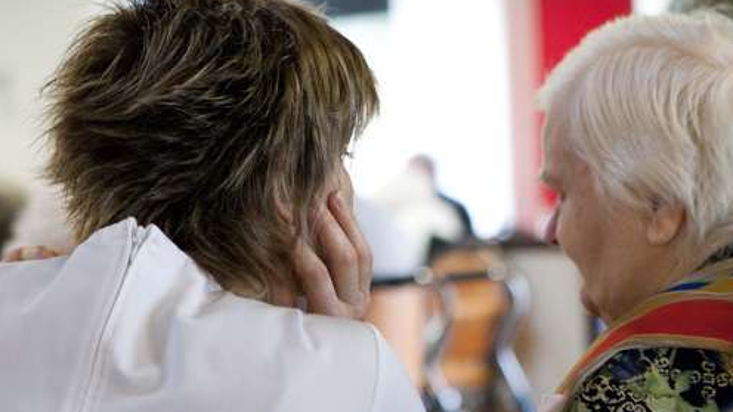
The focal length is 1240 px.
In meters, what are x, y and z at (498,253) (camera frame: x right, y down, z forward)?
(0.58, 0.21, 5.43)

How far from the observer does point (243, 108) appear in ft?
3.36

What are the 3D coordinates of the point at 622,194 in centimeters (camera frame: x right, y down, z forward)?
(29, -1, 142)

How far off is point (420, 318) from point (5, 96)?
5.94 m

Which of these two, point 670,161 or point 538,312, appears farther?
point 538,312

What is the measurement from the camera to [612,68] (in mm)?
1418

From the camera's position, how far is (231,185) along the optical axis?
3.37ft

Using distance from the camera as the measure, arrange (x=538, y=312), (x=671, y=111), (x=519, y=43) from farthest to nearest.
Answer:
(x=519, y=43) → (x=538, y=312) → (x=671, y=111)

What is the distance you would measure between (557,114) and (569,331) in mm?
4855

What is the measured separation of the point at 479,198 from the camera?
7.78m

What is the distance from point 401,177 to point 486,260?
1.46m

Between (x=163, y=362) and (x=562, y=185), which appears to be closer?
(x=163, y=362)

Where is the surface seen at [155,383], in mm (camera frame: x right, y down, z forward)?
(-152, 128, 886)

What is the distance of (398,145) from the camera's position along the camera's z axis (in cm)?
802

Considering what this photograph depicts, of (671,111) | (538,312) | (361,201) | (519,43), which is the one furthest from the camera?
(519,43)

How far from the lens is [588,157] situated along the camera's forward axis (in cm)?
144

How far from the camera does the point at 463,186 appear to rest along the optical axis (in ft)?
25.7

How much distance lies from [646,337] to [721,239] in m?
0.24

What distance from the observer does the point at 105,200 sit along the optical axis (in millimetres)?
1044

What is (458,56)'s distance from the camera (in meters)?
7.79

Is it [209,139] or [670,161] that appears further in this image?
[670,161]

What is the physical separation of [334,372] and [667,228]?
0.64m

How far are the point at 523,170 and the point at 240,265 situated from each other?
257 inches
